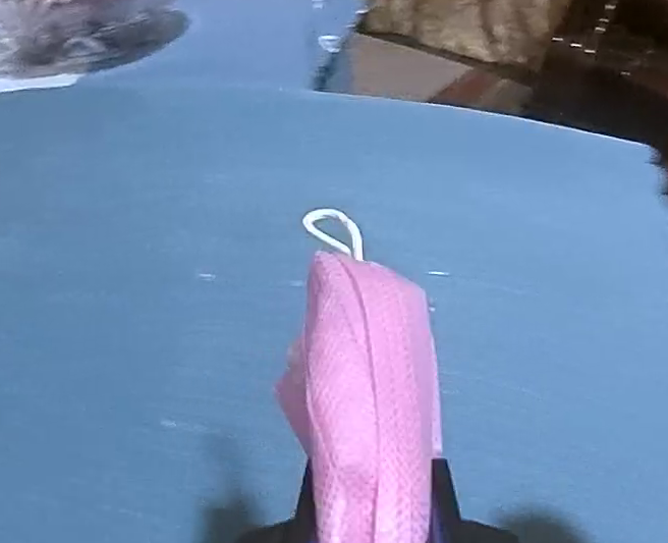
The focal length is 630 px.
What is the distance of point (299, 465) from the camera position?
0.813 ft

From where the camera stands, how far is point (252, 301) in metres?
0.320

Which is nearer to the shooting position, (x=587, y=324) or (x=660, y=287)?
(x=587, y=324)

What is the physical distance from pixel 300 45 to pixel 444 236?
0.361 m

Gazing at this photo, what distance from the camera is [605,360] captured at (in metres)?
0.309

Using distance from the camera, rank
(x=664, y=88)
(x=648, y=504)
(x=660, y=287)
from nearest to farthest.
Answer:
(x=648, y=504), (x=660, y=287), (x=664, y=88)

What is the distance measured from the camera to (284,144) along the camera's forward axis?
0.439 meters

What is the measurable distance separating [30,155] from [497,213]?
33.6 cm

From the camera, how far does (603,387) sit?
11.56 inches

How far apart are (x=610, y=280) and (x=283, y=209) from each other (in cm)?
20.8

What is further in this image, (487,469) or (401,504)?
(487,469)

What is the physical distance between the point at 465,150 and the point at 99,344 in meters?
0.291

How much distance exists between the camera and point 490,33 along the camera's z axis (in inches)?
82.43

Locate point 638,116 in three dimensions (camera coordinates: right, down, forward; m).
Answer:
(0.631, -0.338, 1.180)

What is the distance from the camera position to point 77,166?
412mm

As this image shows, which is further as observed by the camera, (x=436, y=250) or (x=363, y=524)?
(x=436, y=250)

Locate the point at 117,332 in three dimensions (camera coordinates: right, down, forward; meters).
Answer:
(-0.107, 0.029, 0.297)

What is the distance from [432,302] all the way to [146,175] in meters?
0.209

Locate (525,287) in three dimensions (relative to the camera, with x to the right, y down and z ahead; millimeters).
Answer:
(110, 8, 348)

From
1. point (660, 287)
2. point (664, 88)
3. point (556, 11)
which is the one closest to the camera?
point (660, 287)

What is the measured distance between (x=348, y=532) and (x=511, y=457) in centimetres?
18.3

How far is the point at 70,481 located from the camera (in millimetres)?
231

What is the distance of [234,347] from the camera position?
0.970 ft
